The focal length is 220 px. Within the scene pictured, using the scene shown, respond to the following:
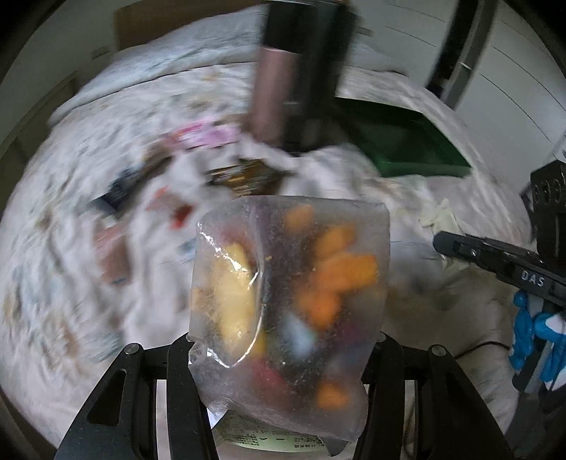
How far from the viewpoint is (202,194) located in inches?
9.55

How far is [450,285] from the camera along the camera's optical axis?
21.5cm

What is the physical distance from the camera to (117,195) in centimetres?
21.0

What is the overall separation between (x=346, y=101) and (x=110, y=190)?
457 mm

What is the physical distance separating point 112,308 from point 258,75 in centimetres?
33.3

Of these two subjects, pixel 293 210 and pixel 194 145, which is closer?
pixel 293 210

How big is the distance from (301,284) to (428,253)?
0.798ft

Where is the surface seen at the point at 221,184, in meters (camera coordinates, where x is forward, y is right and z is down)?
(0.225, -0.068, -0.058)

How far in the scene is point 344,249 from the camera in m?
0.066

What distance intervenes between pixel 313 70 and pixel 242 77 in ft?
1.224

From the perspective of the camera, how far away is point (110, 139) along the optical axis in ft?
0.951

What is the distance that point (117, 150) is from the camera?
0.272 meters

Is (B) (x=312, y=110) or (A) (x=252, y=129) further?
(A) (x=252, y=129)

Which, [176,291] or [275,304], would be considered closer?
[275,304]

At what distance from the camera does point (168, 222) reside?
0.218 meters

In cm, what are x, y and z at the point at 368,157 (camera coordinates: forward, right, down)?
(31.2, 13.4, -13.0)

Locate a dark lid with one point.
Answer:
(284, 26)

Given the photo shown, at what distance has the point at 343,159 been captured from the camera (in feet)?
0.962
